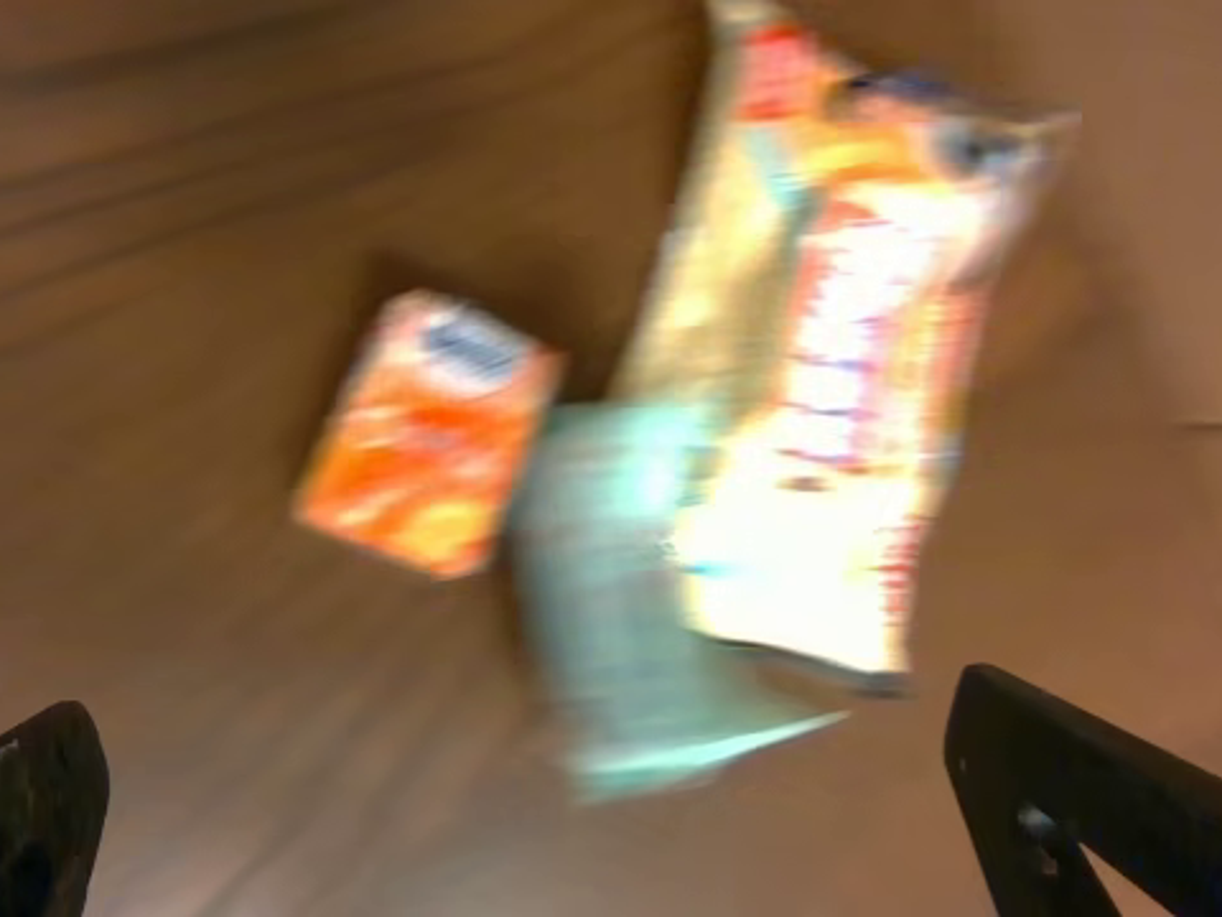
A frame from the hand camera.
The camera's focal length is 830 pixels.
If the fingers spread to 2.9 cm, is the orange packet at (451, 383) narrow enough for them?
no
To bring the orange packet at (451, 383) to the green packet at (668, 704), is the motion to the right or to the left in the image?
right
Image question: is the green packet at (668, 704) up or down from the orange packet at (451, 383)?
down
